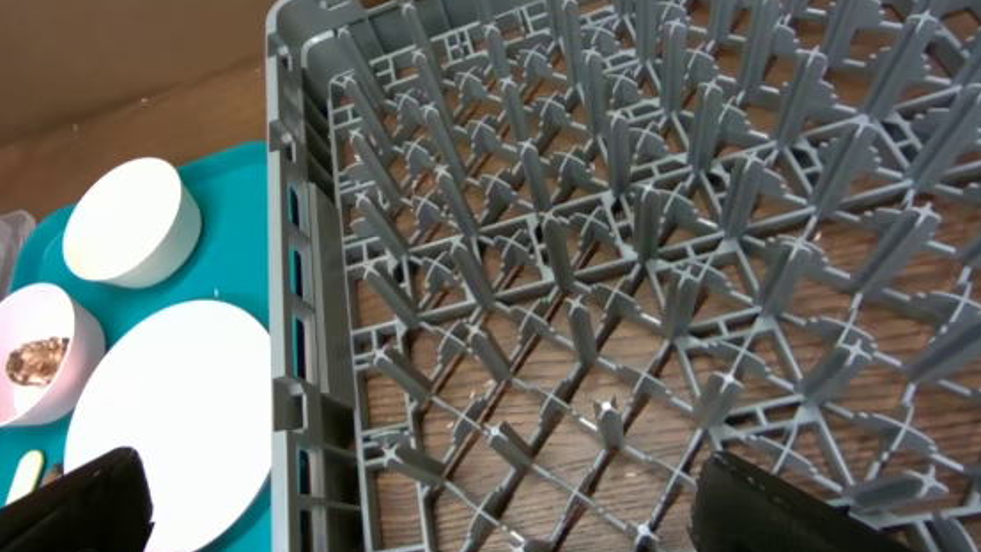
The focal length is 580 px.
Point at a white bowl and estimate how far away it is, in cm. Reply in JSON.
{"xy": [131, 234], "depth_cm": 51.9}
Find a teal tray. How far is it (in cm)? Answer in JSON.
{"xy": [222, 273], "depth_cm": 48.8}
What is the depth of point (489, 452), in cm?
35.1
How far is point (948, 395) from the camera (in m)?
0.292
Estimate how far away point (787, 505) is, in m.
0.073
